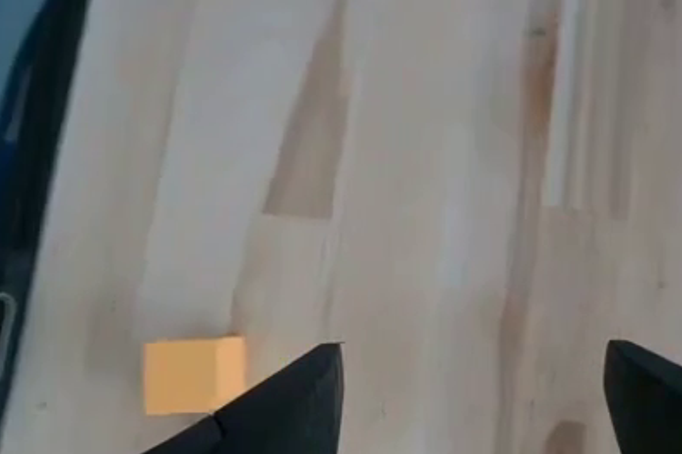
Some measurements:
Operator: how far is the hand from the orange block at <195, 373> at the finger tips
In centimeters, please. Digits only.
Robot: 15.3
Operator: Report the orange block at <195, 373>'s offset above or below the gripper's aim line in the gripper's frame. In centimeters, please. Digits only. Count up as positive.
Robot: -6.1
